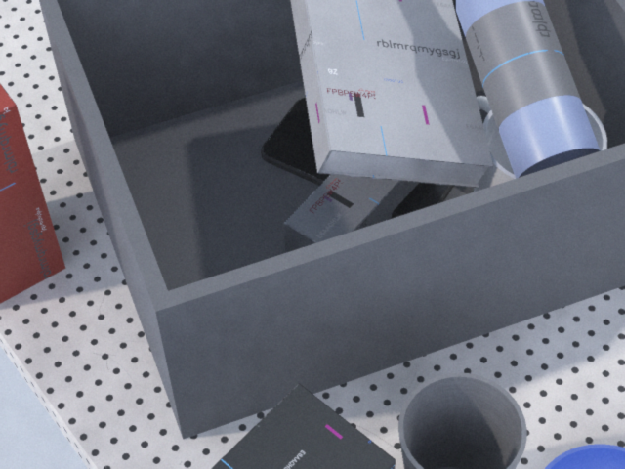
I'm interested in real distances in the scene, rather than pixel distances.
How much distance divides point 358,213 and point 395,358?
116 millimetres

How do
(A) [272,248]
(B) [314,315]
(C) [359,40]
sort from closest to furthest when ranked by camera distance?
(B) [314,315] < (C) [359,40] < (A) [272,248]

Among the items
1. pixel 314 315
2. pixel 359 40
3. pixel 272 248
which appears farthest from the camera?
pixel 272 248

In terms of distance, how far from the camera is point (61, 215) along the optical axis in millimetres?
1053

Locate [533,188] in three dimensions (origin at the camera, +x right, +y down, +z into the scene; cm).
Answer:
(14.3, -3.0, 84.7)

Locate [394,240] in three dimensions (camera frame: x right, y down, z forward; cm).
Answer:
(5.2, 0.4, 83.4)

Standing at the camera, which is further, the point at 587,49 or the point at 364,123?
the point at 587,49

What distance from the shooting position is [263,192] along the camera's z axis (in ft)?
3.476

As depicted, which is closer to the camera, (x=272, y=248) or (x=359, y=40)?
(x=359, y=40)

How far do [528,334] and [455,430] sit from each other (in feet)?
0.435

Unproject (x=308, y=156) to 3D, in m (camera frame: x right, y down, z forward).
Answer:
(-0.004, -0.064, 1.070)

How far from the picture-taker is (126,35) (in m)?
1.014

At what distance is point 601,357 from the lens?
0.968 metres

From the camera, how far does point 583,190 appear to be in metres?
0.871

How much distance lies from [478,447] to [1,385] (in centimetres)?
105.2

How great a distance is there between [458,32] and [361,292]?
0.246 metres

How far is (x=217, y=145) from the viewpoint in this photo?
1090mm

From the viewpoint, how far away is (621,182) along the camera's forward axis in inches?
34.72

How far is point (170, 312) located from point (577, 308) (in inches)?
13.61

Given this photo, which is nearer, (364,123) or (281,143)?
(364,123)

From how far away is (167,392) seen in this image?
93.8 cm

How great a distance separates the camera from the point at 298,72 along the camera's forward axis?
3.677 feet

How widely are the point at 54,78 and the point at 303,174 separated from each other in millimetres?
248
